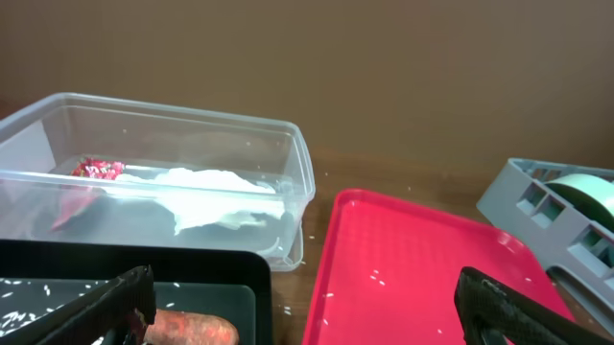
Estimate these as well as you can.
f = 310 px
how far ahead along the gripper direction is the red tray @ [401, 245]
Answer in a sentence.
In the gripper's forward direction, the gap from the tips to the red tray measures 270 mm.
on the wrist cam picture how far up or down is the carrot from where the fingers aim
Answer in a sentence.
In end-effector coordinates, the vertical delta from the gripper's pointing axis to the carrot is 142 mm down.
The red tray: left or right of the hand? Answer in a sentence.
With the gripper as reference, the red tray sits to the right.
